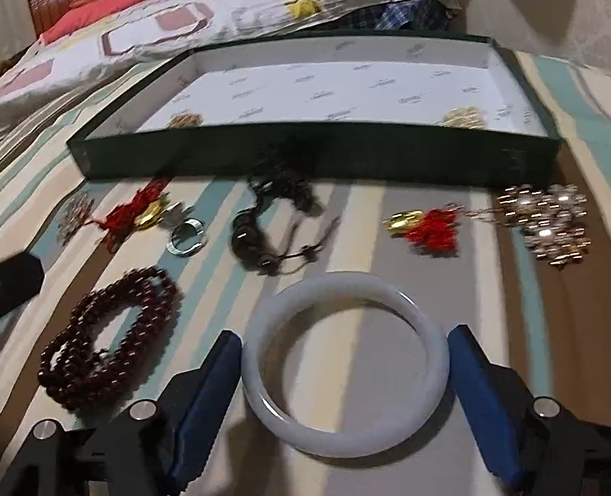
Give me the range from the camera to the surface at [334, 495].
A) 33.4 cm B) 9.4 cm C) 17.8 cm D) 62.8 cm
B)
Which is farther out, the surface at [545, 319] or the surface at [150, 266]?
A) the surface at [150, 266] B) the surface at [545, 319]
A)
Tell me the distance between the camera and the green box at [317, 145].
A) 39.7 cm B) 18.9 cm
B)
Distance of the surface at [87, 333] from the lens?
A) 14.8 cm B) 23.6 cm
A)
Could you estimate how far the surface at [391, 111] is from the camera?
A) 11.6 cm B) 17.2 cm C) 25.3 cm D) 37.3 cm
C)
